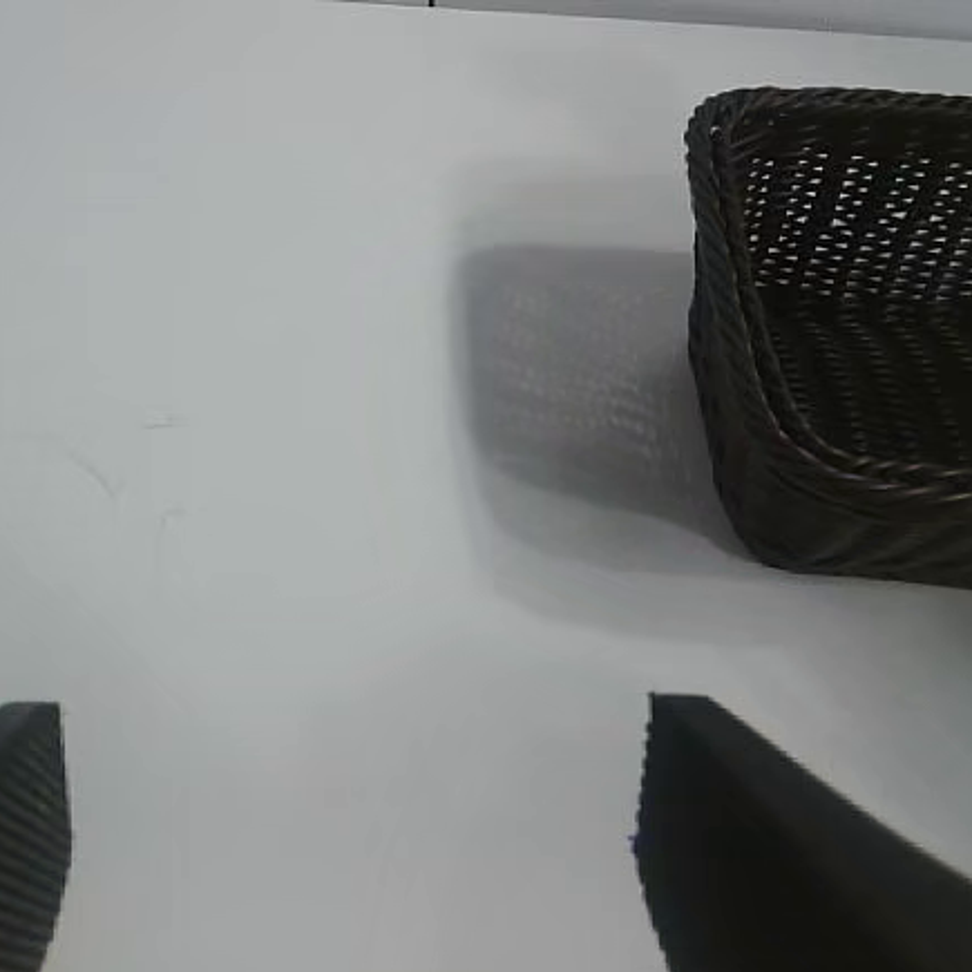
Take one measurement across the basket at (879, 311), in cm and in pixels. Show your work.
Physical size ≈ 19.4 cm
Opposite edges: (875, 90), (875, 575)
Size in pixels = 575 - 90 = 485 px
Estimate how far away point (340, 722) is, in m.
0.385
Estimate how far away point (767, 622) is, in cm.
42.2
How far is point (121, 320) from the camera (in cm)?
49.2
